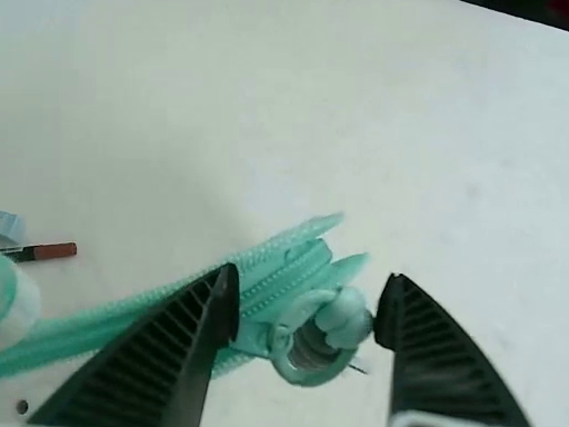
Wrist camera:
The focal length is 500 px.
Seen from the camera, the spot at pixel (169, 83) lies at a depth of 343 millimeters.
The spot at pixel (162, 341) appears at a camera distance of 105 millimeters.
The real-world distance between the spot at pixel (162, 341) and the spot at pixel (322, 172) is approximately 243 millimeters.
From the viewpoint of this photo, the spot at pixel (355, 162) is 338 millimeters away.
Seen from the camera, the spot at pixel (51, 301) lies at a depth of 311 millimeters.
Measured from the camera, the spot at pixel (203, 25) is 352 millimeters away.
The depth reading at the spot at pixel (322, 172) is 336 millimeters.
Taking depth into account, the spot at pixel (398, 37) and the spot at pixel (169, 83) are 163 millimeters apart.
